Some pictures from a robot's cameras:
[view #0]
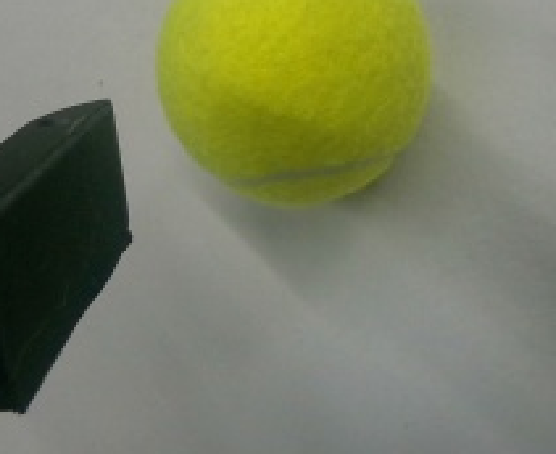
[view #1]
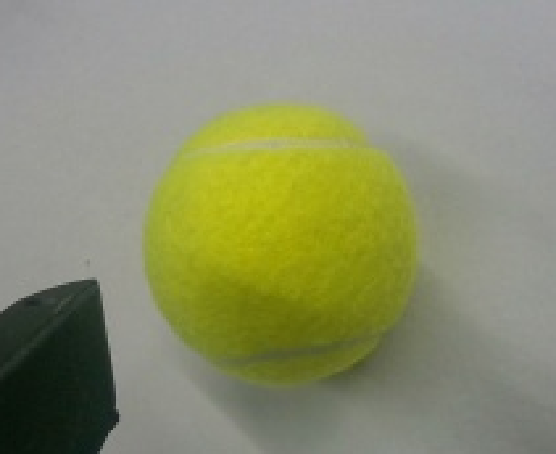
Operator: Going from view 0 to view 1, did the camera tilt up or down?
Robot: Up.
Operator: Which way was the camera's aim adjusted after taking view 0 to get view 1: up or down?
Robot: Up.
